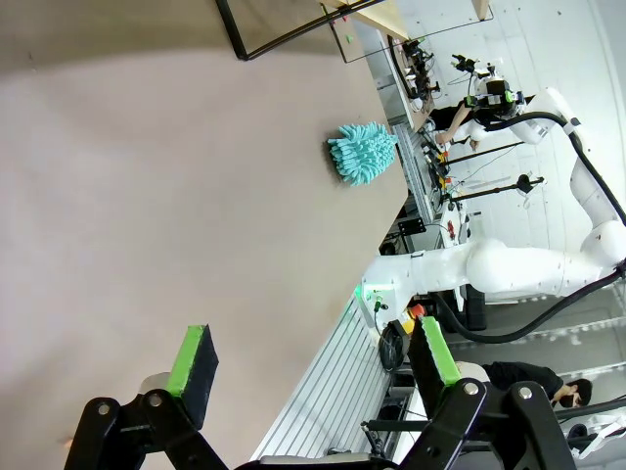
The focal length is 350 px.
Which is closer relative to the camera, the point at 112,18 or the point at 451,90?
the point at 112,18

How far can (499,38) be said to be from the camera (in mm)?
2521

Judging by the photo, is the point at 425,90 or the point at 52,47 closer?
the point at 52,47

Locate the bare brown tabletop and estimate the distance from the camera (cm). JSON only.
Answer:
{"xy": [148, 196], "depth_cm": 28.4}

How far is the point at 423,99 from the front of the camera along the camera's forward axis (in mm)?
2067

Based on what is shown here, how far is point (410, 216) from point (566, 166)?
1.871m

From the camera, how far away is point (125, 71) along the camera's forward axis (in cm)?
27.0

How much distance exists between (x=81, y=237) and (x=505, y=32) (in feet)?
11.419

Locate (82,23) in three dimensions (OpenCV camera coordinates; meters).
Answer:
(-0.207, -0.195, 0.227)

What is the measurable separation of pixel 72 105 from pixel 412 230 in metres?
2.073

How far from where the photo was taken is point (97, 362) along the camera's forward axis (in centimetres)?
21.8

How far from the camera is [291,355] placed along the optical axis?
0.418 m

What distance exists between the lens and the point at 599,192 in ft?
2.114

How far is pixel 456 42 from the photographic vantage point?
106.92 inches

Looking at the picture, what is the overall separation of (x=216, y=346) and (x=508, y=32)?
343.9 cm

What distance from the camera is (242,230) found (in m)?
0.382

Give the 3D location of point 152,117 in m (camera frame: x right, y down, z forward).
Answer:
(-0.150, -0.115, 0.295)

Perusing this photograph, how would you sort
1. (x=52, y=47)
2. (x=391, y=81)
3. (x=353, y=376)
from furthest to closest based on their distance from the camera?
(x=391, y=81) > (x=353, y=376) > (x=52, y=47)

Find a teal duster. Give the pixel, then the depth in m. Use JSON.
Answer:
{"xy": [362, 153], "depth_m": 0.596}
